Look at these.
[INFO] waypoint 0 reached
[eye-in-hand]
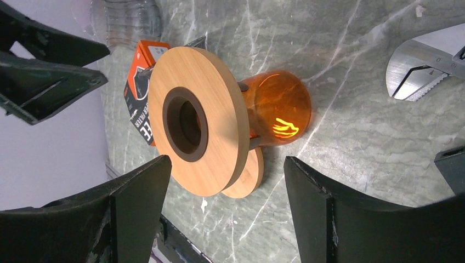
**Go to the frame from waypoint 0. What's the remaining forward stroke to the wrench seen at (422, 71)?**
6.9 cm

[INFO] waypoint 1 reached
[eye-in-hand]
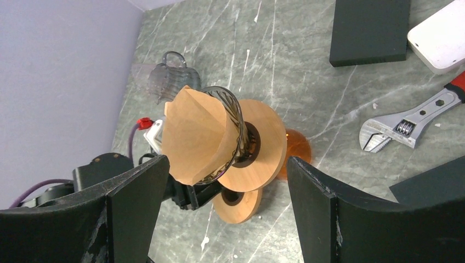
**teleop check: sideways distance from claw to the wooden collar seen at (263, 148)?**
3.8 cm right

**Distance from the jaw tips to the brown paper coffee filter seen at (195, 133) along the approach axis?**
10.8 cm

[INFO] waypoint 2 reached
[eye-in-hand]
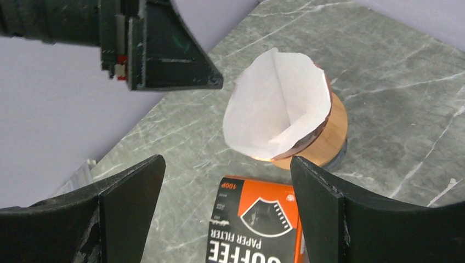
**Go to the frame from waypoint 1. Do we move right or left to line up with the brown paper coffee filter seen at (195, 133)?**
Left

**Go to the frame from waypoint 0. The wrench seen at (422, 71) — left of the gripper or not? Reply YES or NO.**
NO

